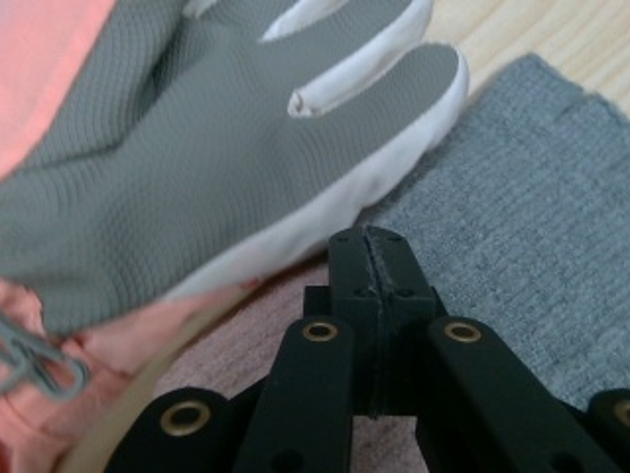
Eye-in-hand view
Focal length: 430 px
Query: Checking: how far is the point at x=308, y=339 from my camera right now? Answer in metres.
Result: 0.070
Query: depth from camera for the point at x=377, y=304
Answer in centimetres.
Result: 7.7
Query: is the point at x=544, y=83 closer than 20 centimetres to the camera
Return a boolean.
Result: true
